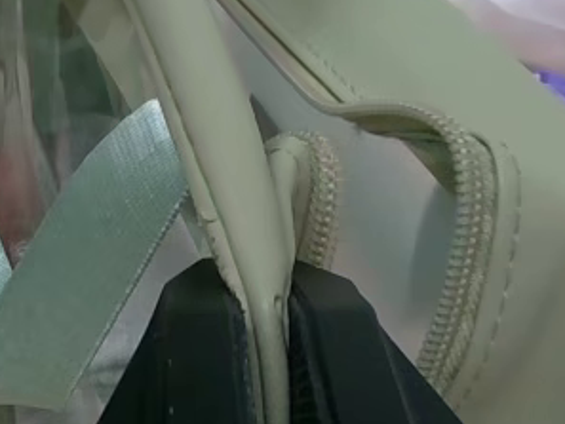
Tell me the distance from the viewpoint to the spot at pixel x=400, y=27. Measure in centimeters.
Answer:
The depth is 14cm.
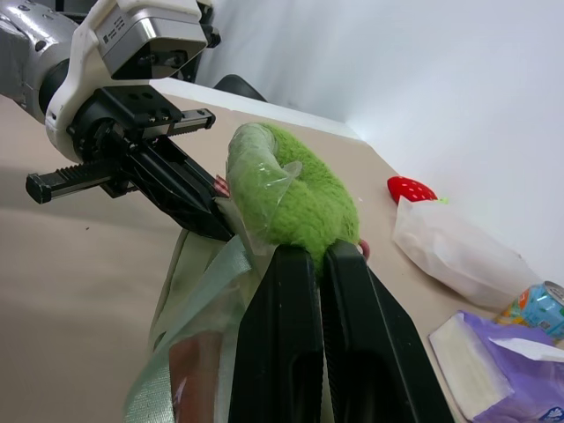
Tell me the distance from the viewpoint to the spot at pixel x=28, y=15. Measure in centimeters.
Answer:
The depth is 19cm.
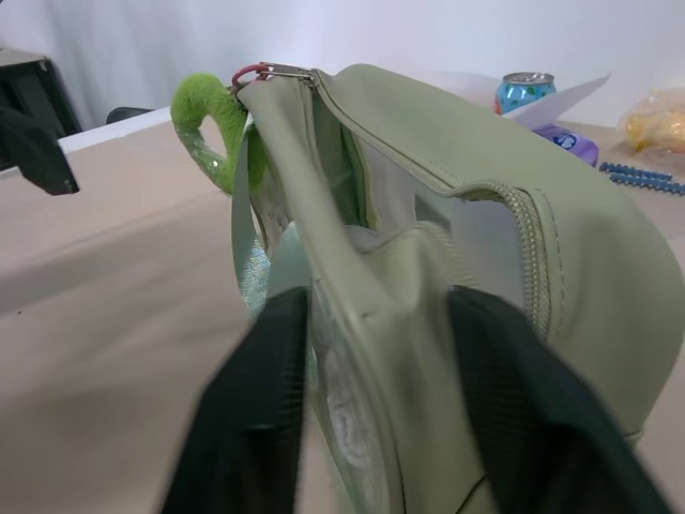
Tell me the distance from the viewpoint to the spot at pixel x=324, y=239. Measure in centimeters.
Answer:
The depth is 10cm.
